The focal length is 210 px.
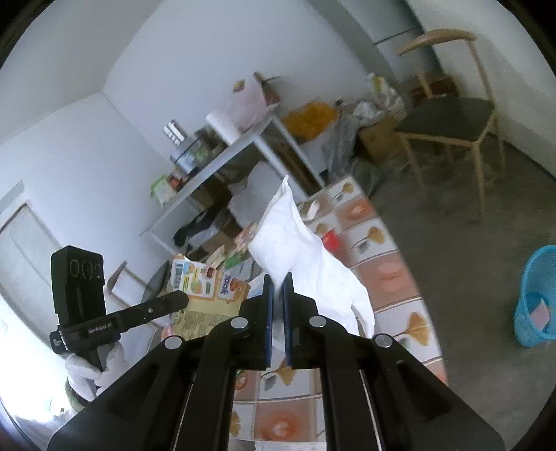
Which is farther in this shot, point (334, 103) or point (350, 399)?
point (334, 103)

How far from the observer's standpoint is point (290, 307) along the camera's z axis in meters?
0.09

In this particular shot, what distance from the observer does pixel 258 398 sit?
0.829ft

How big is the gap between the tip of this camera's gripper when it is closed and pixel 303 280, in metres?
0.02

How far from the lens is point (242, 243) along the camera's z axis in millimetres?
653

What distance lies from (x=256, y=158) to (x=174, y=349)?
199.4 centimetres

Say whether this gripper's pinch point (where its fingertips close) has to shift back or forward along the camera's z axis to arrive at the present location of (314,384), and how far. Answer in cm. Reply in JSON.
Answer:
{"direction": "forward", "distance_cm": 9.8}

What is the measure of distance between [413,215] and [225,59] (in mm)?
2141

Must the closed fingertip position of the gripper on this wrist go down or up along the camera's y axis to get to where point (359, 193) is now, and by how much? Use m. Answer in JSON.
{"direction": "up", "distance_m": 0.123}

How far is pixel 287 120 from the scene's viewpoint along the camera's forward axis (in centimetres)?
164.4

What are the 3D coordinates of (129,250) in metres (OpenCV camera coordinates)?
(-1.458, 0.220, 1.761)

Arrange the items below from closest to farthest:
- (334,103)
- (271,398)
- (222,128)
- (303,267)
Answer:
(303,267) < (271,398) < (222,128) < (334,103)

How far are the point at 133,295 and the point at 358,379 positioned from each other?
1.96m

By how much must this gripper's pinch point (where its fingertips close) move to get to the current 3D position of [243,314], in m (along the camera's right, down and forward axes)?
(-0.015, 0.000, -0.042)

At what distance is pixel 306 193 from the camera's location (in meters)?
1.72

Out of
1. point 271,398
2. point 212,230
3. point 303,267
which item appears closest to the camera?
point 303,267

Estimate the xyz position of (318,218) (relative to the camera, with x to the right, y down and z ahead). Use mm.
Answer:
(103, -25, 518)

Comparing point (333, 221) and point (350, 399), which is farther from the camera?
point (333, 221)

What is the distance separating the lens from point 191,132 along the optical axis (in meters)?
2.19

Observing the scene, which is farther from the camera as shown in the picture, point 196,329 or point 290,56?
point 290,56

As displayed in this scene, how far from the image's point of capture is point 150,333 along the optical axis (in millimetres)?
1694

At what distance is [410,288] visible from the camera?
25.6cm

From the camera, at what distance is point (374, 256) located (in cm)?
32.8

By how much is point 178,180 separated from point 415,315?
1521mm

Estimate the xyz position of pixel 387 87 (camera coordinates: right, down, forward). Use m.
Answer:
(0.823, -1.048, 1.160)

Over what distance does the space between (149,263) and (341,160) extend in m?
1.96

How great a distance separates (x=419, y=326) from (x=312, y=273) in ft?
0.67
